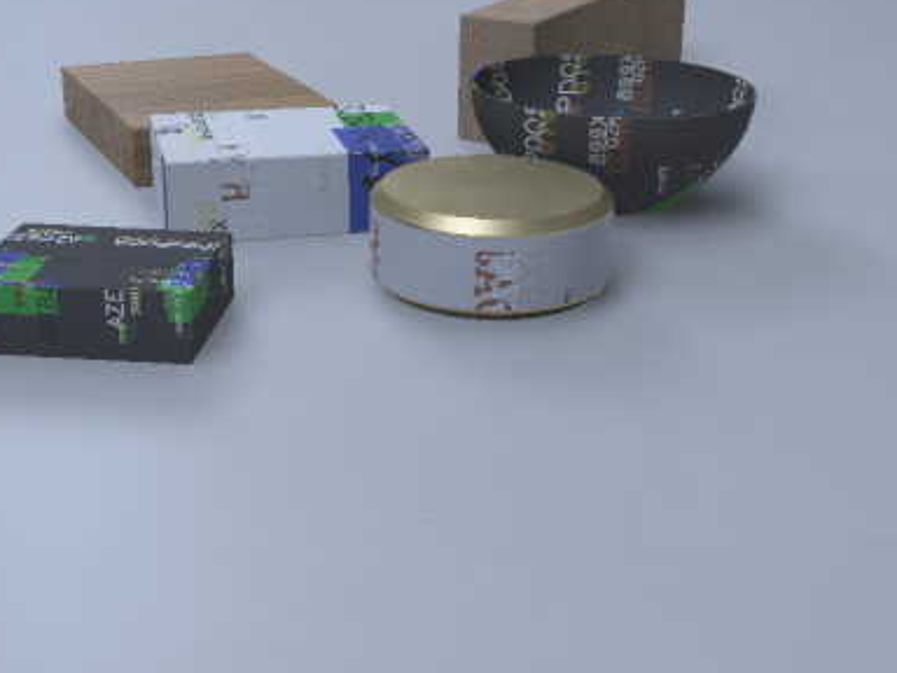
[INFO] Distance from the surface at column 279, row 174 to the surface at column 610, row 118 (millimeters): 126
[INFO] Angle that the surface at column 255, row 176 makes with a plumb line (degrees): 0
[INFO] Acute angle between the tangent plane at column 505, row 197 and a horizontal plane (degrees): 0
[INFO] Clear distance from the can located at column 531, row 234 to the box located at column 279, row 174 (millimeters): 16
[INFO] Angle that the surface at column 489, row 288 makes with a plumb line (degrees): 0
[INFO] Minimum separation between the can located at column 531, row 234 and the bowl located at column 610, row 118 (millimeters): 18
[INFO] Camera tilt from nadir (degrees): 67
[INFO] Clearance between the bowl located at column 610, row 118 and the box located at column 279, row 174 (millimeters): 28
